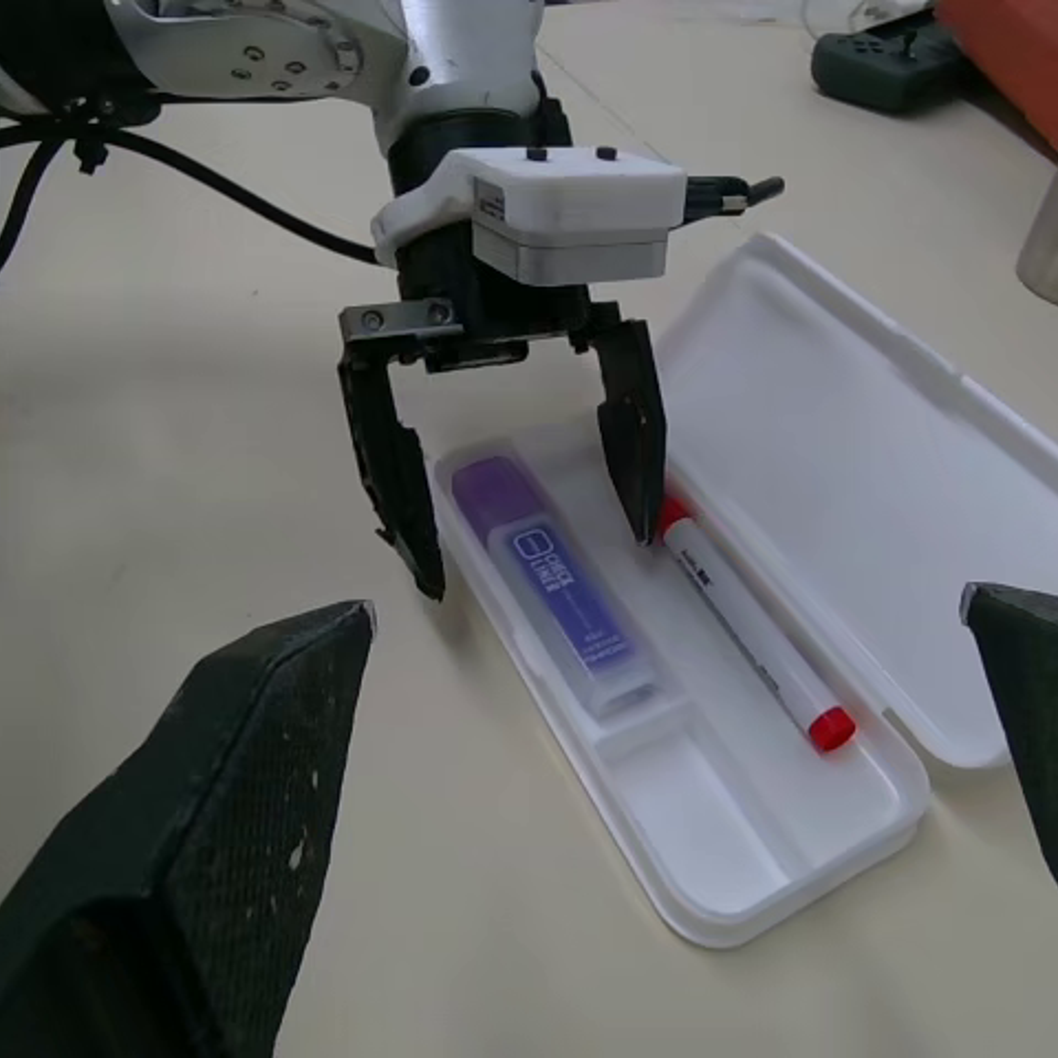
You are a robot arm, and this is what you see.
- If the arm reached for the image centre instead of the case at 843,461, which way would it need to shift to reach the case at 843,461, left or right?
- right
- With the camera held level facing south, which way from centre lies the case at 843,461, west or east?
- west
